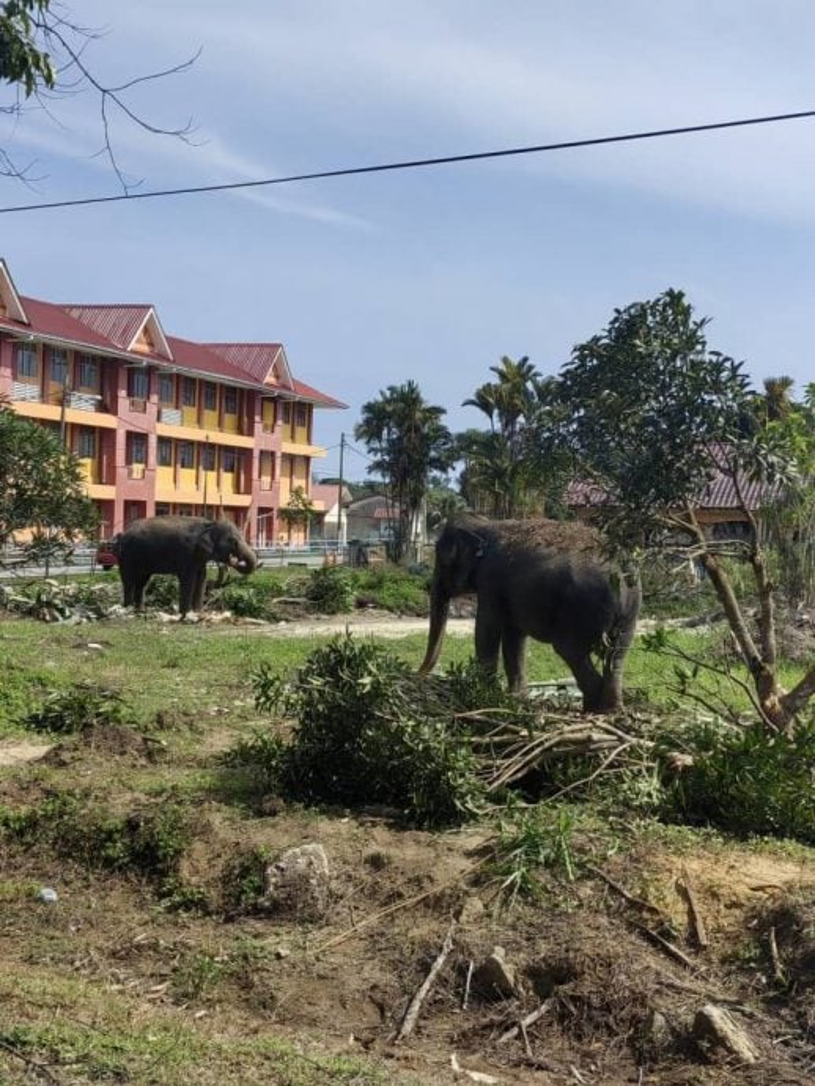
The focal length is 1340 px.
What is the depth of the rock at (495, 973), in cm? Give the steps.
Opposite edges: (495, 946), (495, 1000)
True size ≈ 25.9 cm
Apparent size = 1000 - 946 = 54 px
Distance = focal length · true size / apparent size = 1340 · 25.9 / 54 = 642.7 cm
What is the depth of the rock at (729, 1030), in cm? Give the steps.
Opposite edges: (694, 1015), (758, 1053)
True size ≈ 32.8 cm
Apparent size = √((758 - 694)² + (1053 - 1015)²) = 74 px
Distance = focal length · true size / apparent size = 1340 · 32.8 / 74 = 593.9 cm
